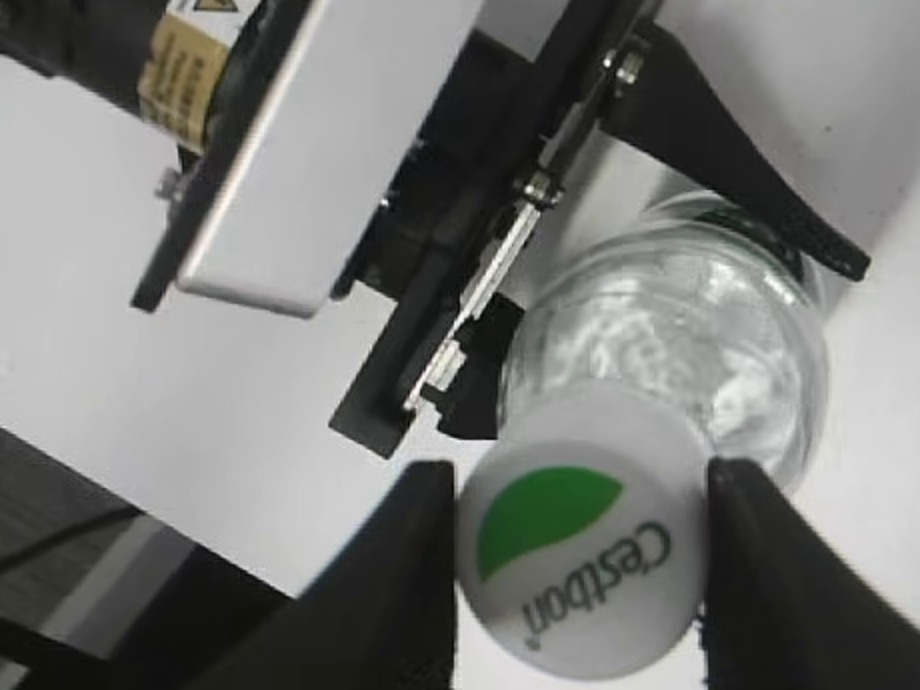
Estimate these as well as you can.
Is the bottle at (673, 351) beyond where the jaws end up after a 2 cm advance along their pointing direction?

Yes.

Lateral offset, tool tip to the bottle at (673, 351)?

Just about 1.4 cm right.

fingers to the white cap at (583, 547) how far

Around 1.4 cm, I'd say.

